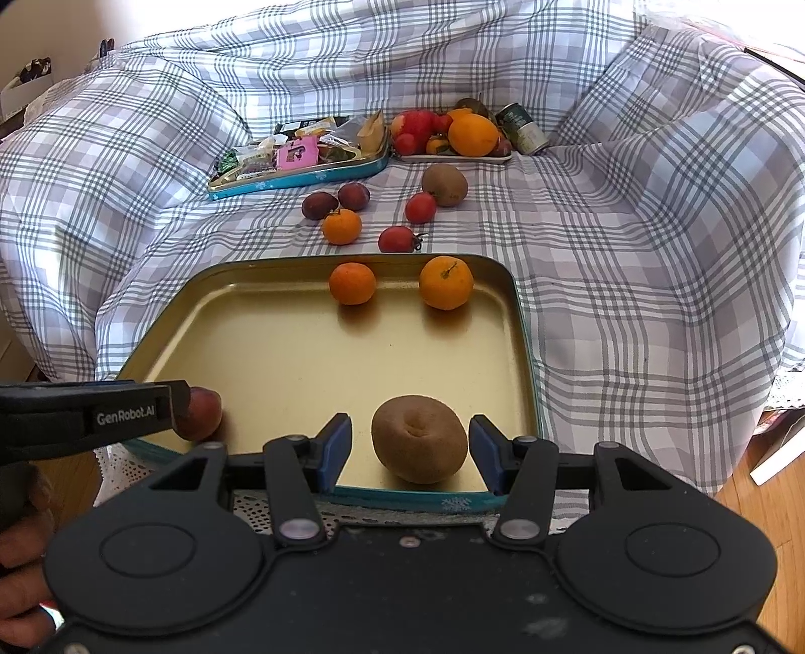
In reality, the small orange near (446, 277) is 0.044 metres wide.
From where the picture was taken, the green can near (518, 126) is about 0.554 metres away.
The camera is separated from the brown kiwi near (417, 434) by 0.180 metres.
